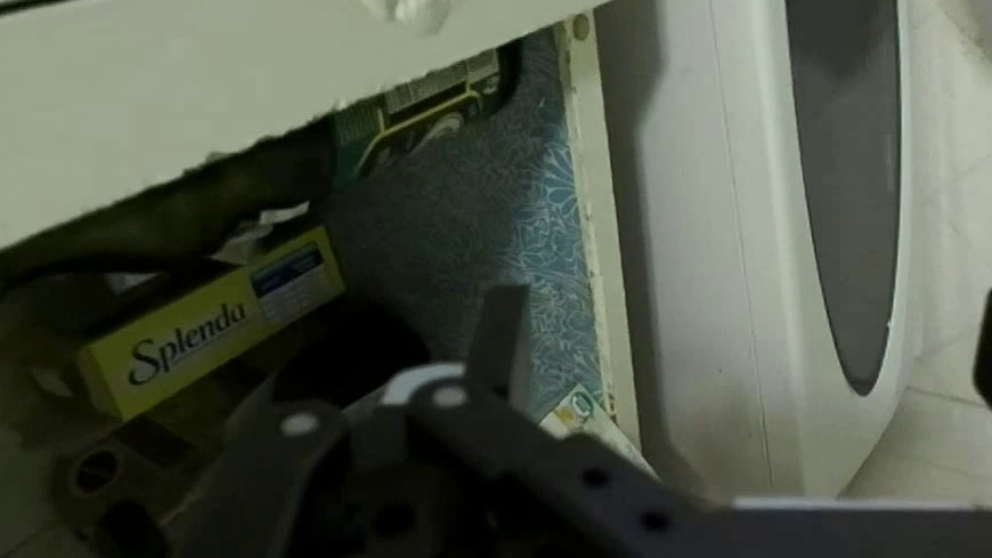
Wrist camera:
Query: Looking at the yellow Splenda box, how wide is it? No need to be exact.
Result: about 46 mm
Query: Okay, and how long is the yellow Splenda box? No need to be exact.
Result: about 151 mm
